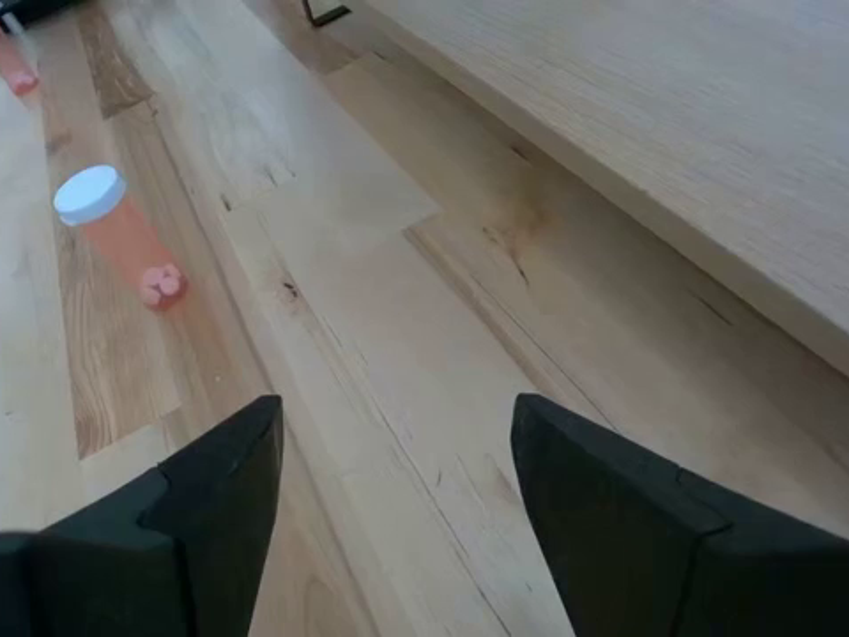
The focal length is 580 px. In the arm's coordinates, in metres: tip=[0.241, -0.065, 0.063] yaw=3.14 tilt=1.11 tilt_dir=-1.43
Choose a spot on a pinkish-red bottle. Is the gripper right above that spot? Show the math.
Pinkish-red bottle: pixel (121, 239)
Spot straight below the gripper: (460, 550)
Offset right in the picture ≈ -0.116 m
Offset up in the picture ≈ 0.122 m
Picture right, in the arm's axes = (cos(yaw), sin(yaw)) = (cos(3.14), sin(3.14)) = (-1.000, 0.002)
Picture up, in the arm's axes = (-sin(yaw), cos(yaw)) = (-0.002, -1.000)
Move = offset right * picture right + offset up * picture up = -0.116 * (-1.000, 0.002) + 0.122 * (-0.002, -1.000) = (0.116, -0.122) m
Goal = tip + move = (0.241, -0.065) + (0.116, -0.122) = (0.357, -0.187) m
Length of the move = sqrt(0.116^2 + (-0.122)^2) = 0.168 m
Lined up (within 0.02 m)? 0.168 >= 0.02, so no
